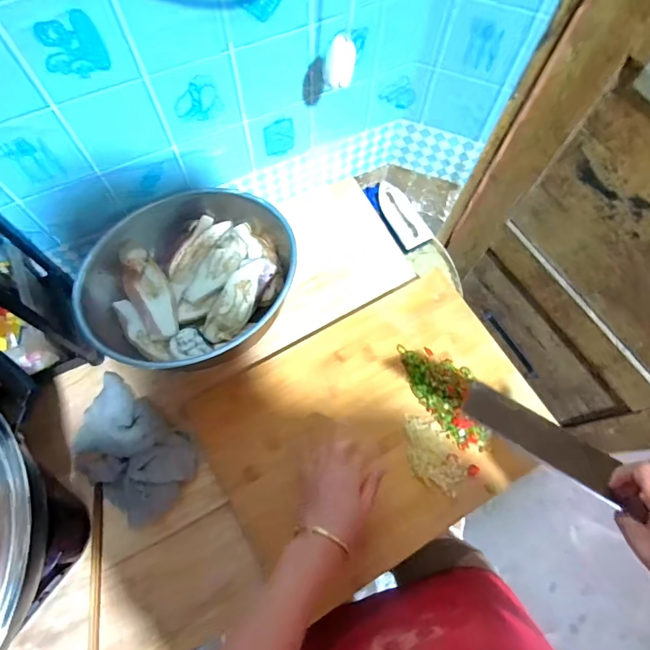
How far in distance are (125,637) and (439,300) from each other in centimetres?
63.7

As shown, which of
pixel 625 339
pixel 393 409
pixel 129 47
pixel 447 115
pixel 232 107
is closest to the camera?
pixel 129 47

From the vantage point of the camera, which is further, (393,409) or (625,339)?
(625,339)

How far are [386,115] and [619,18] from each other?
324 millimetres

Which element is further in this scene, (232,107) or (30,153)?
(232,107)

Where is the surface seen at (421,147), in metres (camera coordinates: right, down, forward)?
(0.174, -0.321, 0.778)

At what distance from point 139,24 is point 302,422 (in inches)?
19.70

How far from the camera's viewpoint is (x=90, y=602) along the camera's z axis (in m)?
0.548

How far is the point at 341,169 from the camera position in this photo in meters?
0.785

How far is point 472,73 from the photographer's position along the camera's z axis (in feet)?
2.070

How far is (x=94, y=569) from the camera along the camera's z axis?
0.563 meters

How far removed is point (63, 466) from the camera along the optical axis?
1.942ft

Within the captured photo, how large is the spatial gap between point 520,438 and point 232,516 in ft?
1.255

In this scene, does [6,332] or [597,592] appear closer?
[6,332]

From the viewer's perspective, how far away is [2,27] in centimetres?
37.6

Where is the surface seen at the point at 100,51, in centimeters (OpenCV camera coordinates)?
(-22.3, -27.2, 42.8)

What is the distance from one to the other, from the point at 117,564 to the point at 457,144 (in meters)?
0.829

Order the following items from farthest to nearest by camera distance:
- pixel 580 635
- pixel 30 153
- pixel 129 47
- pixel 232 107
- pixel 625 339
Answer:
pixel 580 635 → pixel 625 339 → pixel 232 107 → pixel 30 153 → pixel 129 47

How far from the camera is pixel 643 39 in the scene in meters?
0.539

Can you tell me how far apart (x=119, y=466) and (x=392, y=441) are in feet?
1.254

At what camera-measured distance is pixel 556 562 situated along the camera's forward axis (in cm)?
123.8

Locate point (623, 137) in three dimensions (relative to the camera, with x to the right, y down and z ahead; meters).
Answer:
(0.435, -0.273, 0.627)

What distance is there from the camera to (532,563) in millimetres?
1255
